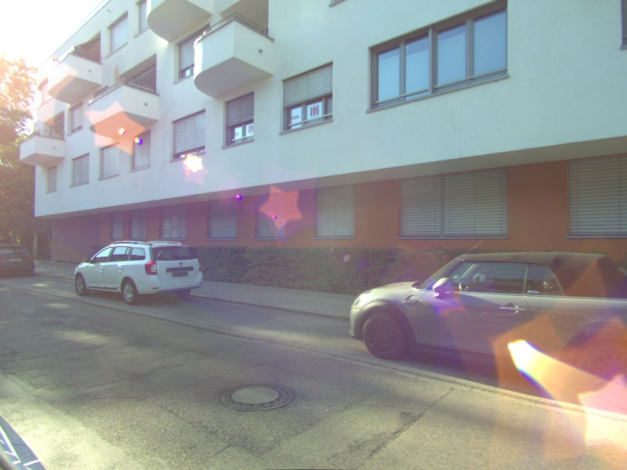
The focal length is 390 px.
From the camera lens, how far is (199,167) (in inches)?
545

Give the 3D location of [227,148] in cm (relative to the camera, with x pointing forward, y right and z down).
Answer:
(1284, -285, -278)

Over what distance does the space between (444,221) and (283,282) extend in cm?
520

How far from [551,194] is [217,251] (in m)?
10.5

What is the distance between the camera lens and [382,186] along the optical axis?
10.8 m

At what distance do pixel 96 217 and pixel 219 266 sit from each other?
41.5 feet

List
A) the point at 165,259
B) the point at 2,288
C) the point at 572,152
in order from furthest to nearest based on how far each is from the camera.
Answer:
the point at 2,288 > the point at 165,259 > the point at 572,152

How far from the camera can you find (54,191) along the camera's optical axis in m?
23.7

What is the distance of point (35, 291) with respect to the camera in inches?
421

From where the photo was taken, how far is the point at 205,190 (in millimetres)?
14615

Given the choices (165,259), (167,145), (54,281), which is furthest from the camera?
(167,145)

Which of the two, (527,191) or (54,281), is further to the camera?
(54,281)

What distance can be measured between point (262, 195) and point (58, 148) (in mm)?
15905

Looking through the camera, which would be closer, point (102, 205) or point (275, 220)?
point (275, 220)

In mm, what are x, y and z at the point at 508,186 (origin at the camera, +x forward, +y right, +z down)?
(8855, 4382, -1063)

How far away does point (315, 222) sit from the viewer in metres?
12.4

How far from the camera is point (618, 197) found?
7610 millimetres

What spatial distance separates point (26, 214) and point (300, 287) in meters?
28.6

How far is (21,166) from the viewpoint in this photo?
29453 mm

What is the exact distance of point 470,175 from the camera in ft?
30.8

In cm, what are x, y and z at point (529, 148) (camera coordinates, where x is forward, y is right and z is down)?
(791, 435, -169)

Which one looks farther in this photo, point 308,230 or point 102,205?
point 102,205

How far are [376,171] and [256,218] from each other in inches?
209
